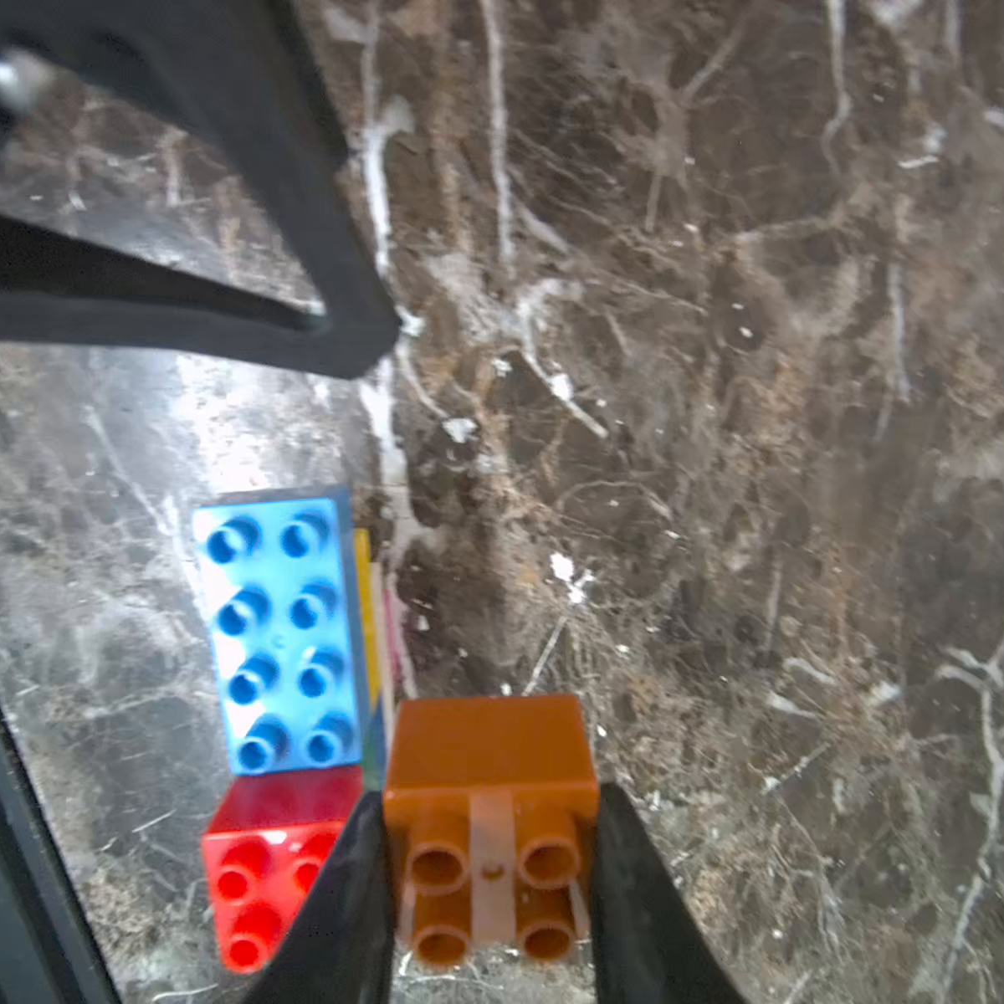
i need the depth for the orange brick at (490, 800)
A rough figure will do.

Somewhere near 8 cm.

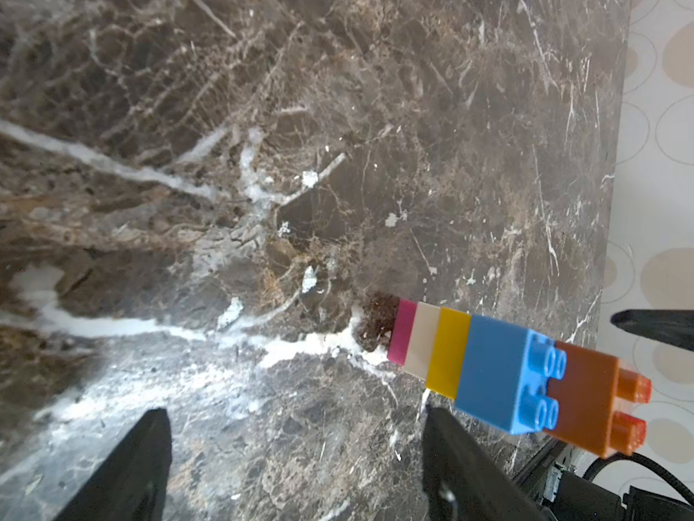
i need the depth for the yellow block at (447, 349)
A rough figure will do.

Somewhere near 15 cm.

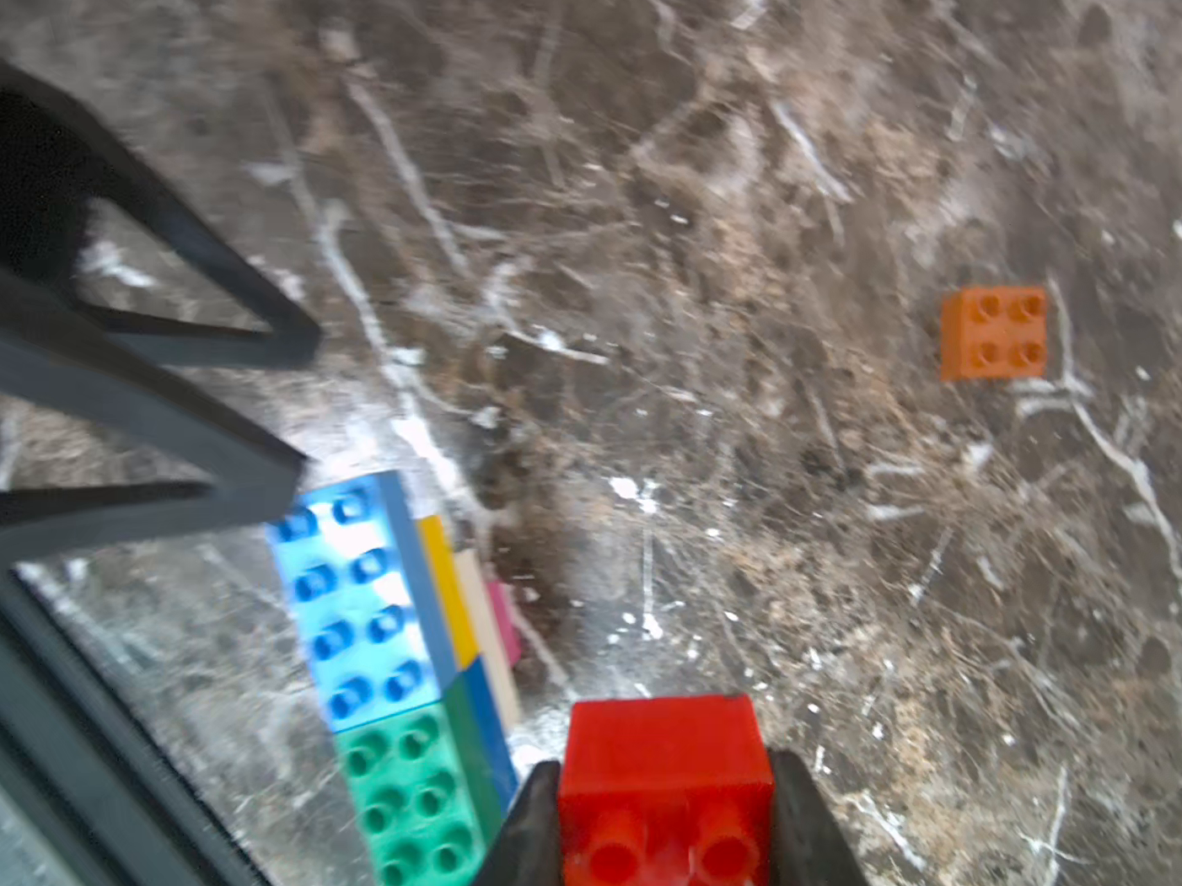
i need the depth for the blue block at (351, 564)
A rough figure will do.

Somewhere near 16 cm.

